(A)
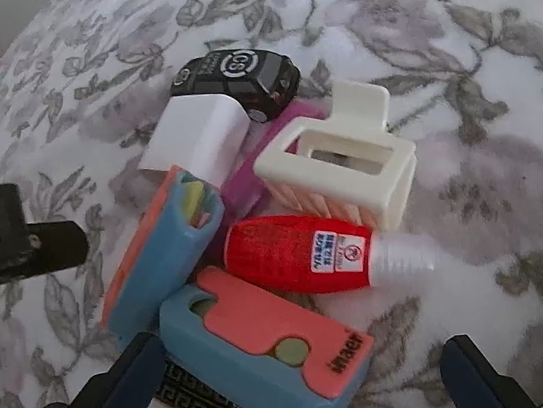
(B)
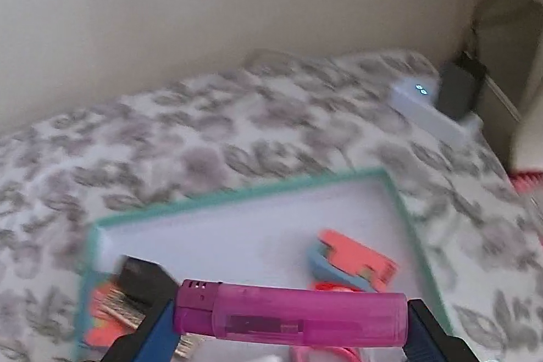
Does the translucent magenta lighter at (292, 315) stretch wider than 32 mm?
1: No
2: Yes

1

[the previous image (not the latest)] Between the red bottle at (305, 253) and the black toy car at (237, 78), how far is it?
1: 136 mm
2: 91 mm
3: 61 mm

2

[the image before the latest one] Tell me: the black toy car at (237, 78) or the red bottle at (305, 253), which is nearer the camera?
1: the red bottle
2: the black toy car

1

